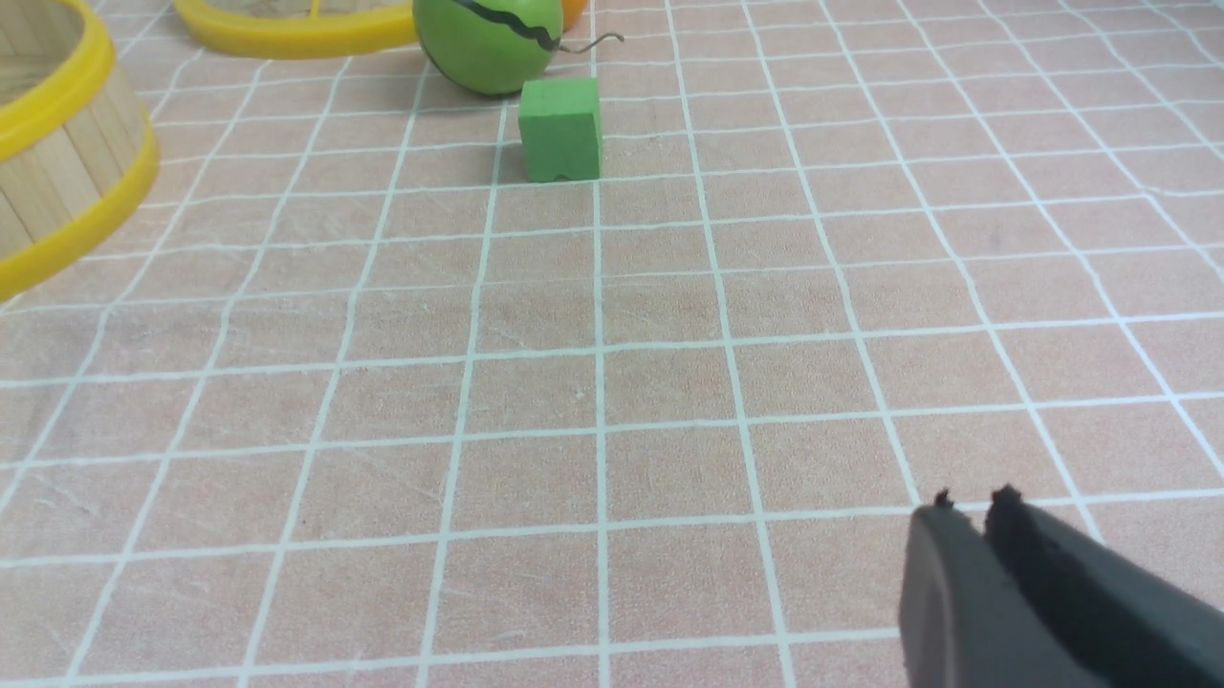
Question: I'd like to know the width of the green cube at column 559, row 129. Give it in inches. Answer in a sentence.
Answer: The green cube at column 559, row 129 is approximately 1.4 inches in width.

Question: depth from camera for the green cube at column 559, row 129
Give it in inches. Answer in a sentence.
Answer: In camera coordinates, the green cube at column 559, row 129 has a depth of 15.2 inches.

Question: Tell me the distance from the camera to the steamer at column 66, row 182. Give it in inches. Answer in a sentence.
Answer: The steamer at column 66, row 182 appears at a camera distance of 14.4 inches.

